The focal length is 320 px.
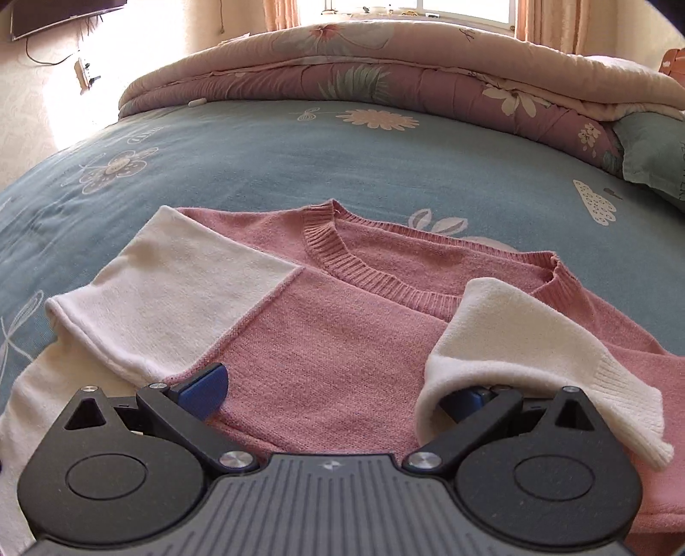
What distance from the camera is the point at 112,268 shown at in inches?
8.46

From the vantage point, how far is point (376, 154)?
1.260 feet

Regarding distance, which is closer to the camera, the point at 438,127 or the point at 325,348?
the point at 325,348

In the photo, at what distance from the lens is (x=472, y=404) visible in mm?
89

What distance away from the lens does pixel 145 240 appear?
0.770ft

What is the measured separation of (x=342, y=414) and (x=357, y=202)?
0.688 ft

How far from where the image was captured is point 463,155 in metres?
0.39

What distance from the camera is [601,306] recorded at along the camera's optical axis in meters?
0.18

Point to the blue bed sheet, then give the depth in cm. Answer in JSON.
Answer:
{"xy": [299, 145], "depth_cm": 41.0}

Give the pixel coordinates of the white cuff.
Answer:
(513,342)

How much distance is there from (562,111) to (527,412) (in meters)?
0.70

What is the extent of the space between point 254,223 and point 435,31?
1.990 feet

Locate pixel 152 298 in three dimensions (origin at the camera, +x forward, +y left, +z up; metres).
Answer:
(0.198, 0.125, -0.003)

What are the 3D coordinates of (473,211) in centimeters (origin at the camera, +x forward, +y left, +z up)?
(27.6, -13.6, 7.8)

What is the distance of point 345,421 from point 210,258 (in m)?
0.16

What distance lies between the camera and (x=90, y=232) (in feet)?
0.92

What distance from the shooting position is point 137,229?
27.6 cm

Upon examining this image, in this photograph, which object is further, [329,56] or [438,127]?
[329,56]

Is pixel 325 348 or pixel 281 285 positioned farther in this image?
pixel 281 285
